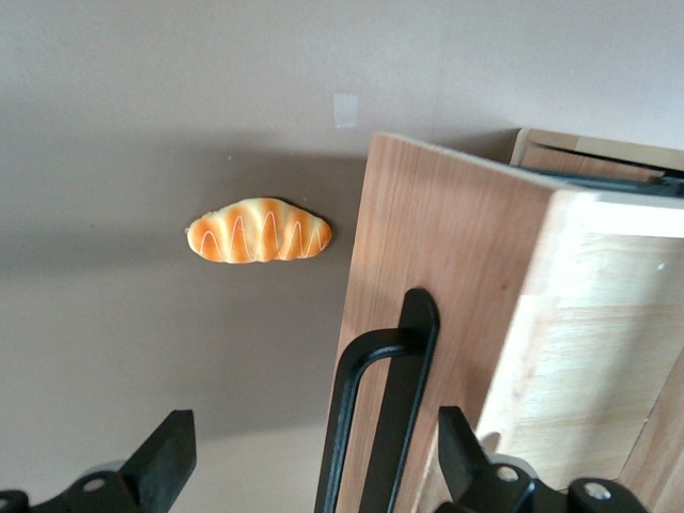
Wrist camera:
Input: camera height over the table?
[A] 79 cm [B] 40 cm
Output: [B]
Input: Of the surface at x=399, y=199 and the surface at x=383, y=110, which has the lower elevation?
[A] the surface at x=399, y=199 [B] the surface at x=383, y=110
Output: [B]
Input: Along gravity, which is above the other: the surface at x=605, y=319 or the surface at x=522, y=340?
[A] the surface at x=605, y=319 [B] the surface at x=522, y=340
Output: [B]
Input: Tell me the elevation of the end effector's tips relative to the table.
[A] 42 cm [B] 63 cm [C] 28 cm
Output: [C]
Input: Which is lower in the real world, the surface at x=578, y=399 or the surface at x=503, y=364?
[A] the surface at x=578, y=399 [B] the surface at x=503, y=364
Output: [A]
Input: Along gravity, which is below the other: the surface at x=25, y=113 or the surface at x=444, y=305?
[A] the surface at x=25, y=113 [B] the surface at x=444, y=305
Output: [A]
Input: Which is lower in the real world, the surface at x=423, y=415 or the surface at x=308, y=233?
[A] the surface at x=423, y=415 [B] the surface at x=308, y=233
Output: [B]
